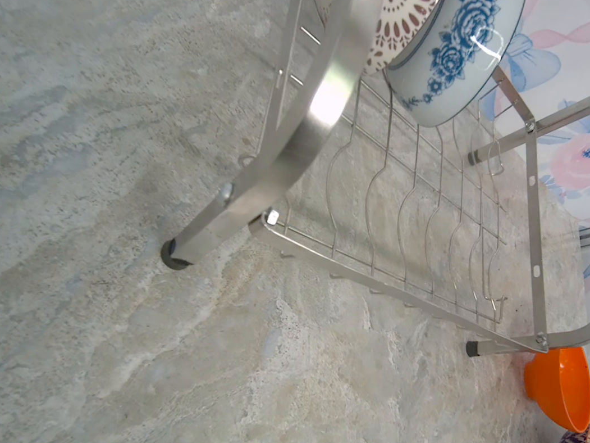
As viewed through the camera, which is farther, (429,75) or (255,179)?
(429,75)

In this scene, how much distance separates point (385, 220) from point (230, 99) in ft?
0.501

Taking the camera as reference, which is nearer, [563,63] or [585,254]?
[563,63]

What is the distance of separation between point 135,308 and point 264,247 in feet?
0.267

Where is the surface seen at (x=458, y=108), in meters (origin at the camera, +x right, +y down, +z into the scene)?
(0.110, -0.071, 0.246)

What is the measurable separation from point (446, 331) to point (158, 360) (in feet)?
0.860

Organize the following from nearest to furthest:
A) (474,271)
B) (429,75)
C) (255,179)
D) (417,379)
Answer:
(255,179), (429,75), (417,379), (474,271)

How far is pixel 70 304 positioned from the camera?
0.192 m

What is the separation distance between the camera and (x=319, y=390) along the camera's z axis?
0.818 ft

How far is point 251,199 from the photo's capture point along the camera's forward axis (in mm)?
148

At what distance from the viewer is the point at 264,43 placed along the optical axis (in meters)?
0.300

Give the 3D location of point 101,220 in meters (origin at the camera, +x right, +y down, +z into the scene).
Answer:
(-0.091, 0.001, 0.209)

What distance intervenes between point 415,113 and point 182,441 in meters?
0.238

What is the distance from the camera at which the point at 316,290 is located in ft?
0.884

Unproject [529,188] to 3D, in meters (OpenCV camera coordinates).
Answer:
(0.245, -0.033, 0.362)

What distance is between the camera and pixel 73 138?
0.213m

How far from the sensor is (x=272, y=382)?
0.765ft

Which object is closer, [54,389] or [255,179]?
[255,179]

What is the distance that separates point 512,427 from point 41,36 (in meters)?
0.499

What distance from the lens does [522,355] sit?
42.6 centimetres

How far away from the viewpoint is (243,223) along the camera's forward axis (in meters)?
0.165

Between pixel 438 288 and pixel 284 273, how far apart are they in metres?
0.179

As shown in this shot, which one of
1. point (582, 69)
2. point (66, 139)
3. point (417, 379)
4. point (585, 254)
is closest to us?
point (66, 139)
